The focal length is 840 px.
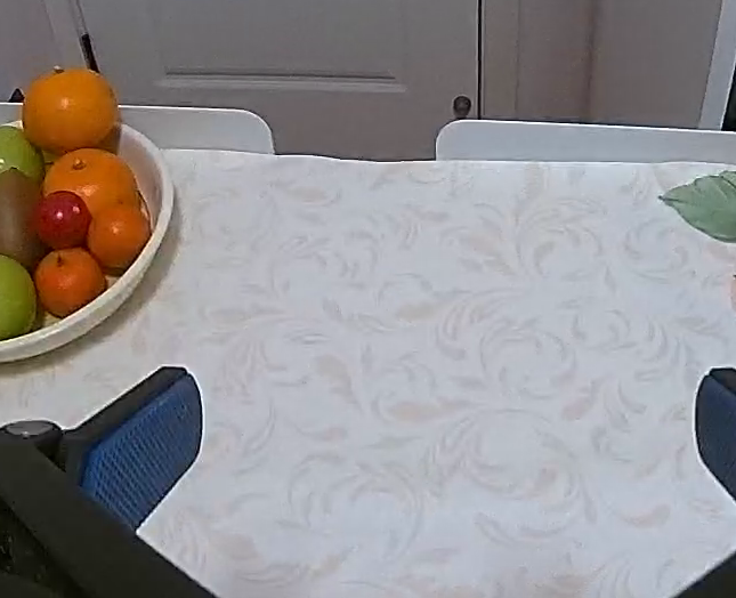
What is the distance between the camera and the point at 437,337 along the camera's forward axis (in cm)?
43.3

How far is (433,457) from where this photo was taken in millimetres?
387

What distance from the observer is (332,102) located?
5.145 feet

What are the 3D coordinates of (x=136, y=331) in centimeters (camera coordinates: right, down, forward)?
(-12.5, 2.0, 45.0)

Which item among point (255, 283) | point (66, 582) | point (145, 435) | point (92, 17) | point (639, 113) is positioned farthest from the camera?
point (92, 17)

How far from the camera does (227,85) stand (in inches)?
61.79

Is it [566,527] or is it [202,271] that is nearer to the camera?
[566,527]

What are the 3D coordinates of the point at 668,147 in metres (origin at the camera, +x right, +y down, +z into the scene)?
(0.179, -0.088, 0.480)

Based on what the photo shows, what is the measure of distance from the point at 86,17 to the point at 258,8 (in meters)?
0.350

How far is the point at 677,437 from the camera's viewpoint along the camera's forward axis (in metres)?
0.378

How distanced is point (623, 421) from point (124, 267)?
0.899 ft

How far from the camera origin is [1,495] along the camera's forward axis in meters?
0.080

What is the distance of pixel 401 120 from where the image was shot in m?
1.576

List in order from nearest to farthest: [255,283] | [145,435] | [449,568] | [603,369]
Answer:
[145,435] < [449,568] < [603,369] < [255,283]

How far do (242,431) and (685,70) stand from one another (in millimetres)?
433

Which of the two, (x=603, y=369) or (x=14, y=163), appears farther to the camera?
(x=14, y=163)

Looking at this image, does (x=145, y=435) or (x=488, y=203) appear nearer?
(x=145, y=435)

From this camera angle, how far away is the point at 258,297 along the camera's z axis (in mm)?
459

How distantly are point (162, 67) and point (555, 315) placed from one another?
130.7cm

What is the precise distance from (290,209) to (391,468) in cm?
18.5

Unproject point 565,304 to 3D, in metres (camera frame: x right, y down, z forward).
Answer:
(0.103, 0.004, 0.440)

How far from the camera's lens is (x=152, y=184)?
493 mm

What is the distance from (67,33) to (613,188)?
1.338 meters
